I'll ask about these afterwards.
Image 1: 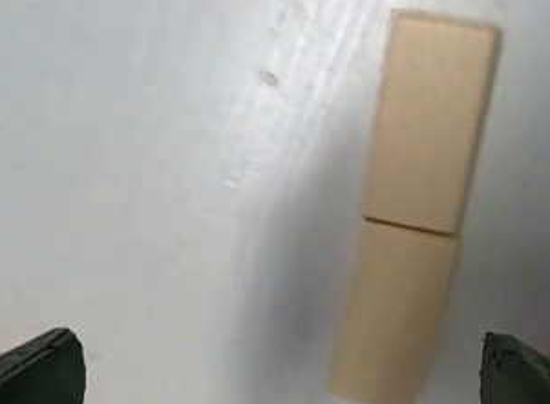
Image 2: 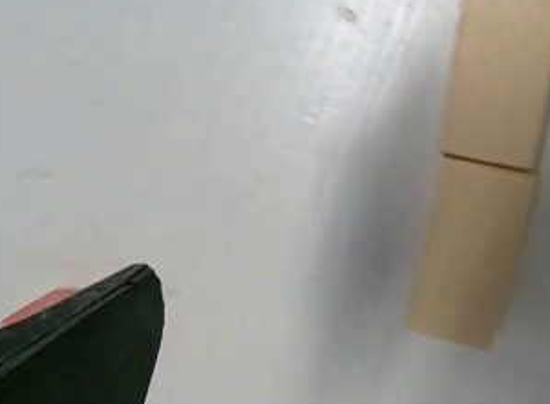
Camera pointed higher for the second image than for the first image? no
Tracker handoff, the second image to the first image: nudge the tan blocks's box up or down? down
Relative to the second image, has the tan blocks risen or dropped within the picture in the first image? dropped
